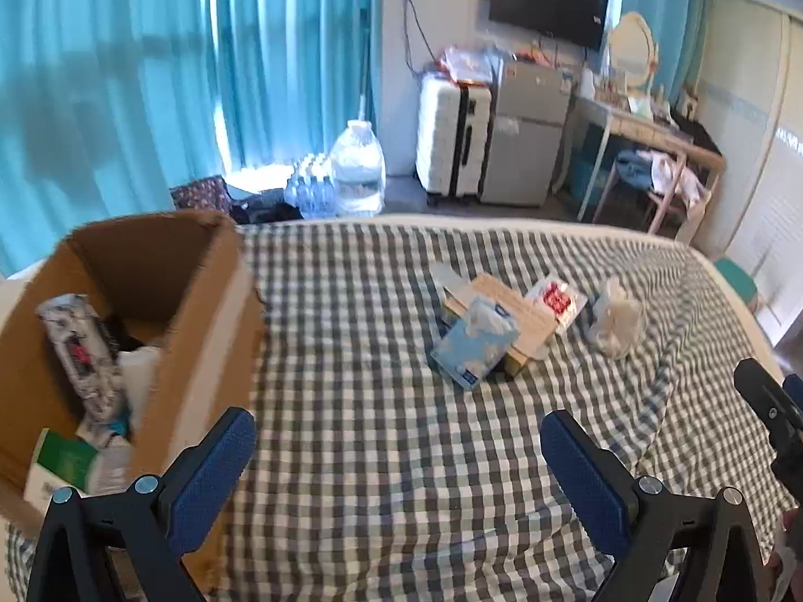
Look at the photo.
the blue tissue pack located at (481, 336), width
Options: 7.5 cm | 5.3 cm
5.3 cm
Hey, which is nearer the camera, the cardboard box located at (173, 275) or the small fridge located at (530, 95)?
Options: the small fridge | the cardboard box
the cardboard box
